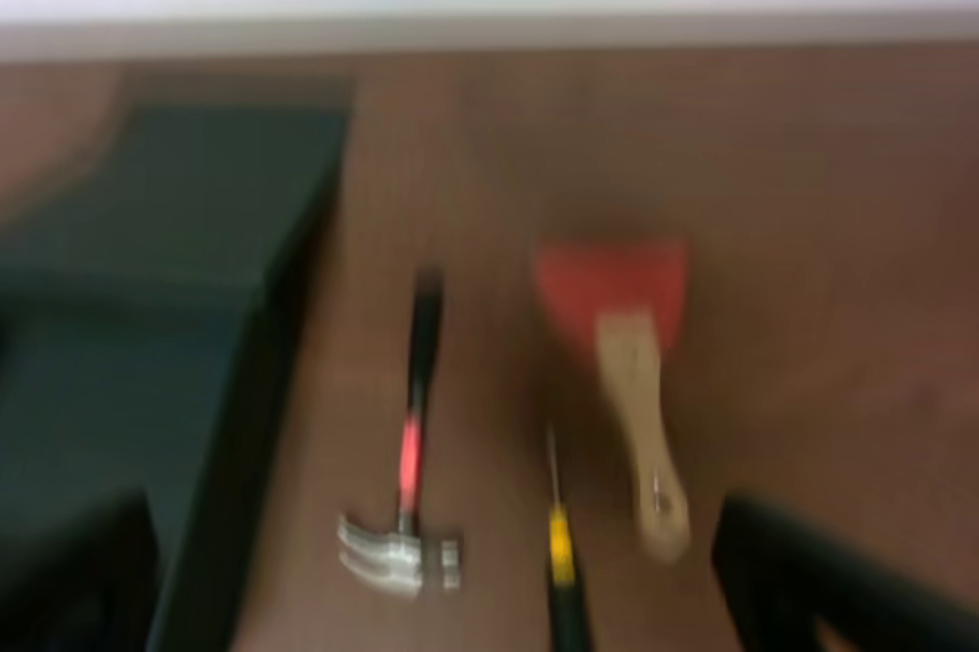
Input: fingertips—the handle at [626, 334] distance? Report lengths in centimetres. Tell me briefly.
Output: Close to 28.2 cm.
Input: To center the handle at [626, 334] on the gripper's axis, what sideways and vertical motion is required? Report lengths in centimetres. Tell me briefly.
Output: Go 11.5 cm to the right and 8.0 cm down.
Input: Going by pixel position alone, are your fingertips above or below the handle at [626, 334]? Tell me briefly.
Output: In the image, the fingertips are below the handle at [626, 334].
